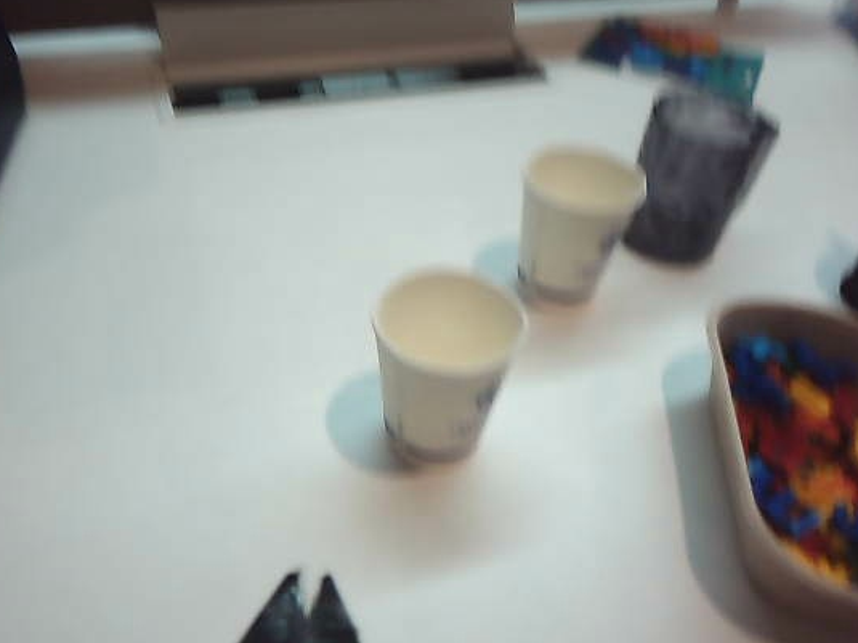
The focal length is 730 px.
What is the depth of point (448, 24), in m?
0.766
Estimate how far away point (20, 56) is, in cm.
71.5
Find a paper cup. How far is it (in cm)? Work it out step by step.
Pixel: (451, 327)
Endpoints: (395, 447), (470, 276)
Size in pixels = √((470 − 395)² + (447 − 276)²) = 187 px
Real size ≈ 10.0 cm
Distance = focal length × real size / size in pixels = 730 × 10.0 / 187 = 39.0 cm
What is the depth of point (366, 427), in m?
0.408
